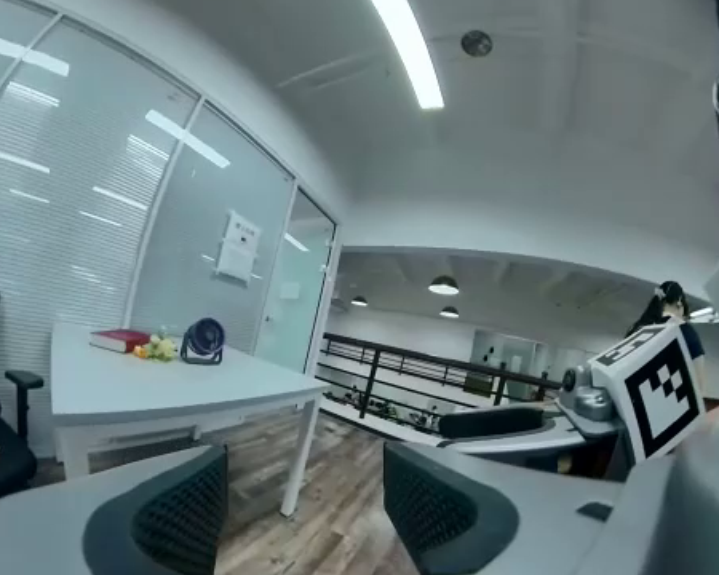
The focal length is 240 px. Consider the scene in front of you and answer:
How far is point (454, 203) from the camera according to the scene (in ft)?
9.13

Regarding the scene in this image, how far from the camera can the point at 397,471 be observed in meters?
0.07

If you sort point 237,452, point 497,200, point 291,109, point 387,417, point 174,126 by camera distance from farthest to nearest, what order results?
point 387,417 → point 497,200 → point 291,109 → point 237,452 → point 174,126

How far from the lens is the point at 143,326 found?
1045 mm

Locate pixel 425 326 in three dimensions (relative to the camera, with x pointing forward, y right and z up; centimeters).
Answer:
(584.7, 160.4, -90.5)

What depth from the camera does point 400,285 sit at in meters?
5.65

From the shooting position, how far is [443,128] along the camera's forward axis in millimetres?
2699

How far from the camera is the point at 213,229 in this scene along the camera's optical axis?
4.904ft

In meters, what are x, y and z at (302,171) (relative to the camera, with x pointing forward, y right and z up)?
(2.359, -0.528, 1.187)

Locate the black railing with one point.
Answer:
(401, 364)

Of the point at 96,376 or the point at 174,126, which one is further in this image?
the point at 174,126

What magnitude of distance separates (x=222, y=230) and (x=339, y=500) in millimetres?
1998

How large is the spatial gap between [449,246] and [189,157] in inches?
97.04

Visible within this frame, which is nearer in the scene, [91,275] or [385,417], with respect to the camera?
[91,275]

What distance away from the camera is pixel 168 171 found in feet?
3.78

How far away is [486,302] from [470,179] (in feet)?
11.26

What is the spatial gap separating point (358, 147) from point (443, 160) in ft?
3.76

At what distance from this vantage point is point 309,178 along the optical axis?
96.94 inches
